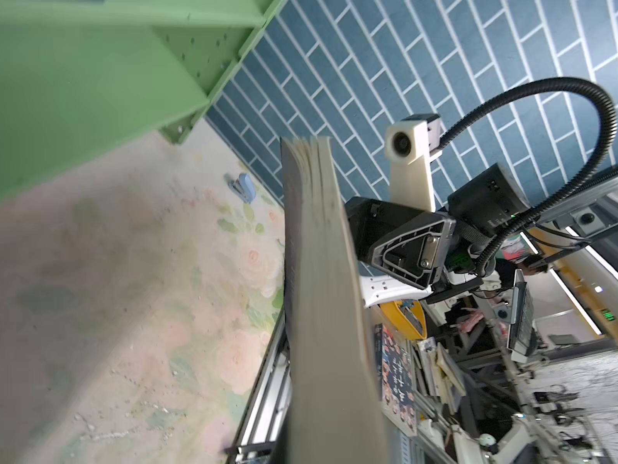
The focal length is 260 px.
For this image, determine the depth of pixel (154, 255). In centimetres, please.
Approximately 40.0 centimetres.
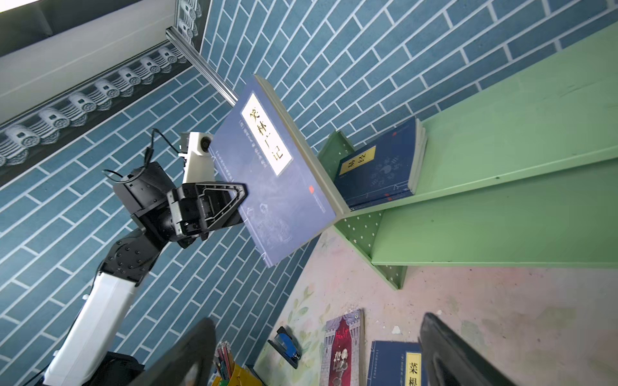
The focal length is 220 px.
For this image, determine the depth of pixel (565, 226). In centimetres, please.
Approximately 28.4 centimetres.
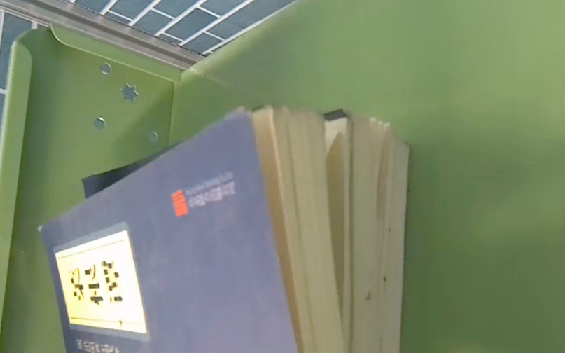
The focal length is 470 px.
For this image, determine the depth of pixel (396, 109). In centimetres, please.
Approximately 15.5 centimetres.
